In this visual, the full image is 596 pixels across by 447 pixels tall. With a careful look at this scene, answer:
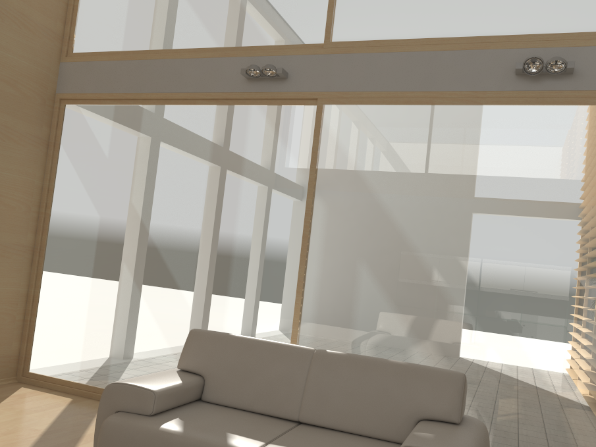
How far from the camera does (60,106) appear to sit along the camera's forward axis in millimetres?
5507

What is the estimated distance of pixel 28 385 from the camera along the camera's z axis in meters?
5.22

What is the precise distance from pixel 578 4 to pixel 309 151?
2105 millimetres

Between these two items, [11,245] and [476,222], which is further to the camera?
[11,245]

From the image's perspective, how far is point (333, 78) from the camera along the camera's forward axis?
454 cm

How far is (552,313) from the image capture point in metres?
3.82

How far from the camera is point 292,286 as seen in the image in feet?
14.8

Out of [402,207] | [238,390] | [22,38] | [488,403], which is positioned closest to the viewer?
[238,390]

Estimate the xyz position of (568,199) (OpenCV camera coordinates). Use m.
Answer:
(1.78, -0.16, 3.87)

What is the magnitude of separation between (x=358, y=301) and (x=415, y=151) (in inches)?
45.9

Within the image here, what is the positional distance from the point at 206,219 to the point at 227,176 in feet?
1.31

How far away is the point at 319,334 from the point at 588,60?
264 cm

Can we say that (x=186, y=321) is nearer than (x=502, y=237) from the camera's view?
No

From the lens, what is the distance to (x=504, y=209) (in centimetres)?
400

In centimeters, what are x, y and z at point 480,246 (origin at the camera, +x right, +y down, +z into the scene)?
(125, 16, 403)

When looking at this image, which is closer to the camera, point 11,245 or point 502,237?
point 502,237

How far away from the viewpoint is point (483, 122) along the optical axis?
4113 millimetres

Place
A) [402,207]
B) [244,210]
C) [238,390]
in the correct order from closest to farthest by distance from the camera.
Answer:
[238,390] < [402,207] < [244,210]

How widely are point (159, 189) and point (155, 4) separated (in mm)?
1692

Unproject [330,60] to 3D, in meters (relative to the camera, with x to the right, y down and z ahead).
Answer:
(0.26, -1.26, 4.56)

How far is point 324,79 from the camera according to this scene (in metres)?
4.57

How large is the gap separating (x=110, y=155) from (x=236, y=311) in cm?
188

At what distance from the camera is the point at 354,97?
14.6 ft
